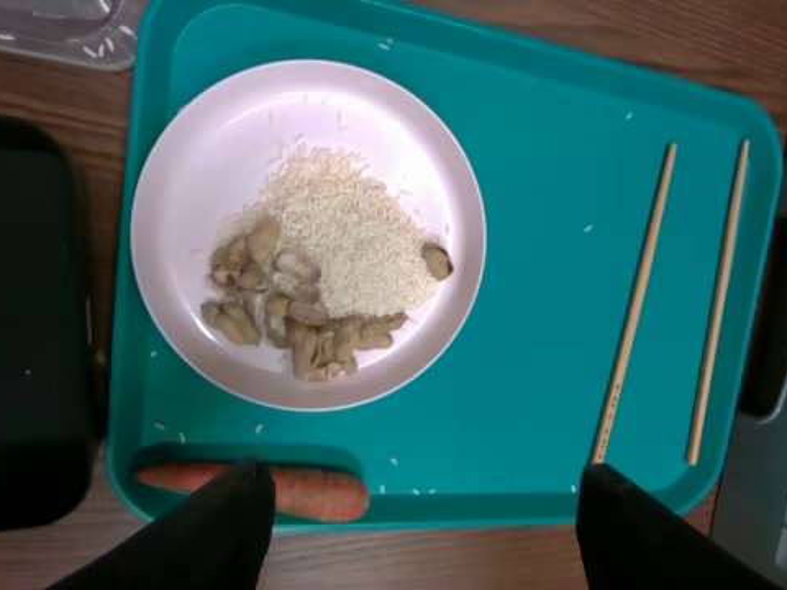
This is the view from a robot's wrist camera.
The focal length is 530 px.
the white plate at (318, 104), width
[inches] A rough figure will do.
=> 7 inches.
